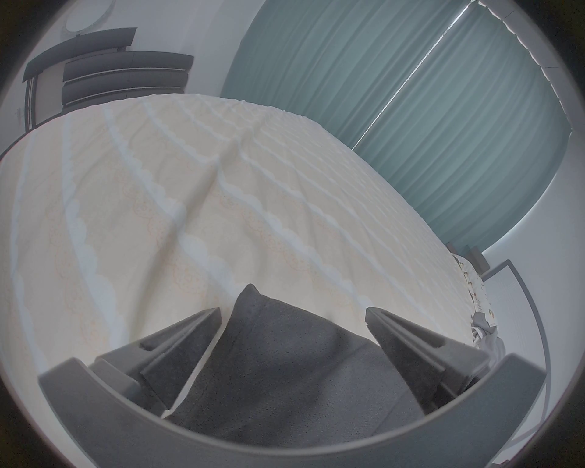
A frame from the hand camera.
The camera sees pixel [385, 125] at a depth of 0.993 metres.
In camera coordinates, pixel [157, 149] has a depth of 0.147 metres.
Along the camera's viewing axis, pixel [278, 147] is 0.317 metres out.
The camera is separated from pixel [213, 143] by 0.208 metres.
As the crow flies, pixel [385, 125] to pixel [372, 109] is 0.171 metres.
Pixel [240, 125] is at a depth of 0.298 metres.
